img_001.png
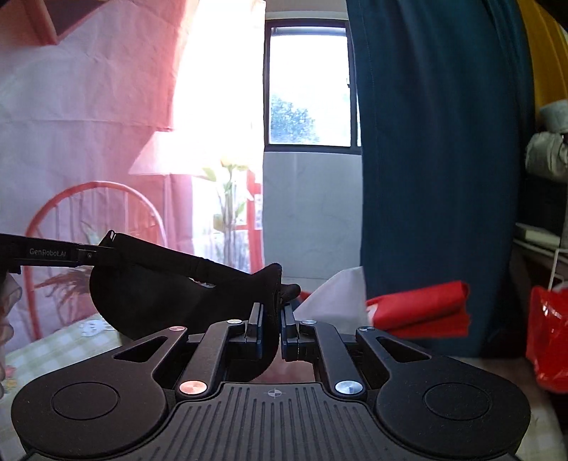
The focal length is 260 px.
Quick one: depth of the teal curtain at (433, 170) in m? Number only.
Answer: 0.346
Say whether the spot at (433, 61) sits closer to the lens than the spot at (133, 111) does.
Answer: yes
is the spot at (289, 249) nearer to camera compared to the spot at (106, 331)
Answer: no
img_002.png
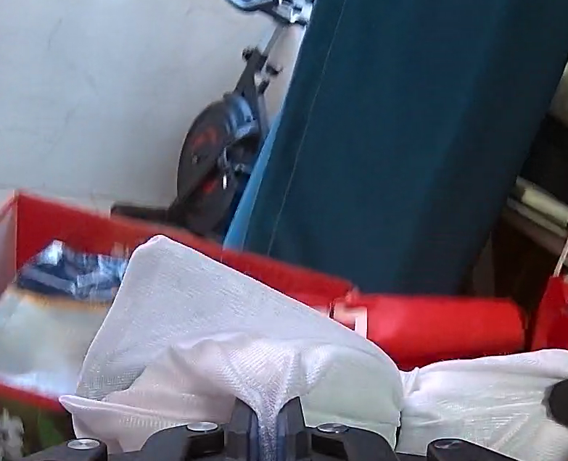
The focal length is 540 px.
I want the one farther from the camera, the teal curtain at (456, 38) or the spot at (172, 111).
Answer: spot at (172, 111)
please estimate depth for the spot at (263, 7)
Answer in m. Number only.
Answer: 1.552
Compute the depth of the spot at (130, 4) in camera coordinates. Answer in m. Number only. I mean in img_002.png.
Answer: 1.801
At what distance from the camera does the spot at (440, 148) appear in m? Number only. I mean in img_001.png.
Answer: 0.328
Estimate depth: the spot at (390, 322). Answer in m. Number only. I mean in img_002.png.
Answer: 0.362
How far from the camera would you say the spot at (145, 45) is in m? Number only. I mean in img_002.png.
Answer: 1.894
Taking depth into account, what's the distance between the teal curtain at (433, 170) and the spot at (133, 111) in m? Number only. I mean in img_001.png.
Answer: 0.652
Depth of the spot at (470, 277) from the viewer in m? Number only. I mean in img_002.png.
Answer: 0.641
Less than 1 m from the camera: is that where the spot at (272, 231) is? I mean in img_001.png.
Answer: no
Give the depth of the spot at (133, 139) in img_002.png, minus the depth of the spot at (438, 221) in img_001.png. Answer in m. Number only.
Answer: 1.662
